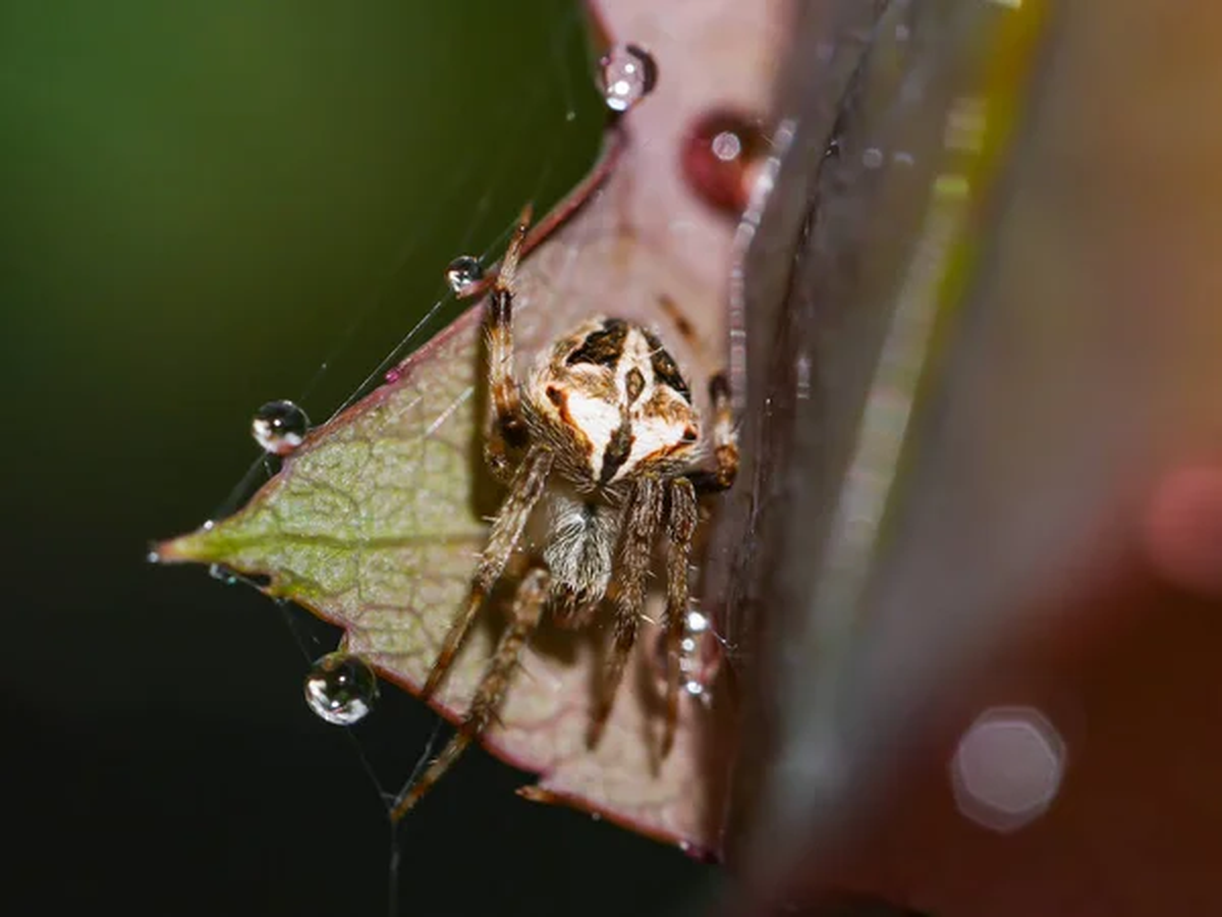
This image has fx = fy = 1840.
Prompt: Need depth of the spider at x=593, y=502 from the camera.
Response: 60 millimeters

